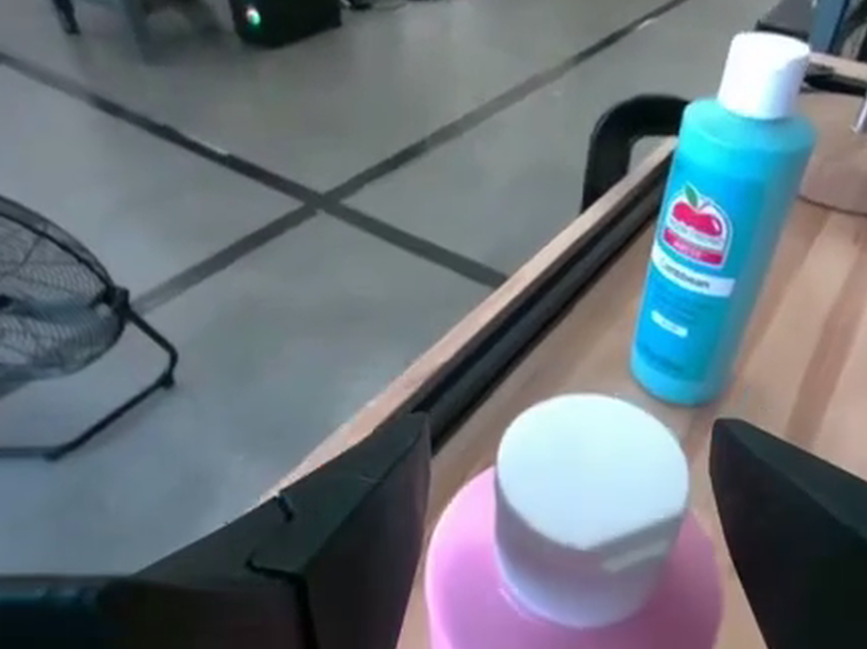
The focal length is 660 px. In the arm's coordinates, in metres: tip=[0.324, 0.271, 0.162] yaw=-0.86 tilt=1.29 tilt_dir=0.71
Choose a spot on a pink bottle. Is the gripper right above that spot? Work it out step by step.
Pink bottle: at (569, 583)
Spot straight below the gripper: (582, 458)
Offset right in the picture ≈ -0.004 m
Offset up in the picture ≈ -0.026 m
Picture right, in the arm's axes = (cos(yaw), sin(yaw)) = (cos(-0.86), sin(-0.86)) = (0.652, -0.758)
Picture up, in the arm's axes = (-sin(yaw), cos(yaw)) = (0.758, 0.652)
Move = offset right × picture right + offset up × picture up = -0.004 × (0.652, -0.758) + (-0.026) × (0.758, 0.652) = (-0.022, -0.014) m
Goal = tip + move = (0.324, 0.271) + (-0.022, -0.014) = (0.302, 0.257) m
Distance to move = √((-0.022)² + (-0.014)²) = 0.026 m
Lined up (within 0.02 m)? 0.026 ≥ 0.02, so no
